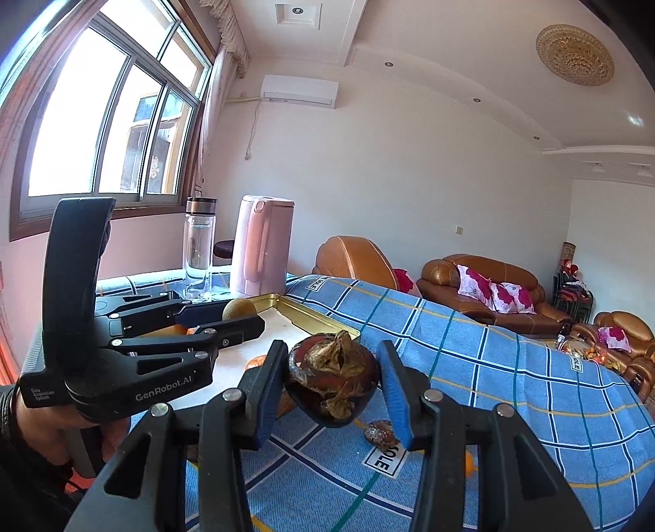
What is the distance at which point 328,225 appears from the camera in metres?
2.58

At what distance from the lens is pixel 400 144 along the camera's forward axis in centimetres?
238.4

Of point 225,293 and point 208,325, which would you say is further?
point 225,293

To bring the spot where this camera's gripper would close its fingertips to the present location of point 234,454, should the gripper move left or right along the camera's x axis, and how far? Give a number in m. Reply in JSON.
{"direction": "left", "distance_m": 0.028}

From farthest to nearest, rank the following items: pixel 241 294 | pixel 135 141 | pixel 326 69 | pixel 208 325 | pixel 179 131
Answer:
pixel 326 69 > pixel 179 131 > pixel 135 141 > pixel 241 294 > pixel 208 325

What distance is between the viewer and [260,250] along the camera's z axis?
47.1cm

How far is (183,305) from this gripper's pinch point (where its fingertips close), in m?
0.12

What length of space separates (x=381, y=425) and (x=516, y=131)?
13.207ft

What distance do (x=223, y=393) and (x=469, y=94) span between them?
3.44m

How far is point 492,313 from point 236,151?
304.1cm

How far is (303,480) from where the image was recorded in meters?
0.16

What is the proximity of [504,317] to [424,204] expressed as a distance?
149.0 centimetres

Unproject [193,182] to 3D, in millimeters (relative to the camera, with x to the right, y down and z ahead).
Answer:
(-1295, -937, 1990)

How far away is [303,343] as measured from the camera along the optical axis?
11.0 cm

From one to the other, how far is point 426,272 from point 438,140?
1571 millimetres

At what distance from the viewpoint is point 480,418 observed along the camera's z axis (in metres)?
0.07

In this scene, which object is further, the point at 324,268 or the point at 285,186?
the point at 285,186

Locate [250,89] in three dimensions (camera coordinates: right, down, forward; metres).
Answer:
(-0.869, -2.084, 2.036)

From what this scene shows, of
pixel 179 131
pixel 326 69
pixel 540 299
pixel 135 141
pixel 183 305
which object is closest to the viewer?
pixel 183 305

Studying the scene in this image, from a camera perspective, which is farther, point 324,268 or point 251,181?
point 251,181

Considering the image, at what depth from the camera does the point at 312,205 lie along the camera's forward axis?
2.51 m

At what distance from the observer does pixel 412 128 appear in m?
2.33

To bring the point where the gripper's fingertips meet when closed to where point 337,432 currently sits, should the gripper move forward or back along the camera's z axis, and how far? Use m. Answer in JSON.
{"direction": "forward", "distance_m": 0.099}

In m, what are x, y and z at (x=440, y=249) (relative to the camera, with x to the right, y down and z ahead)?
(1.286, -0.383, 2.733)

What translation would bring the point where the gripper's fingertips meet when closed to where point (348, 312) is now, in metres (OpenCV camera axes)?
(0.037, 0.027, 0.388)

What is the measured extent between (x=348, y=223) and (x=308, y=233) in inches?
16.80

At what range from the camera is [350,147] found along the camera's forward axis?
7.753 ft
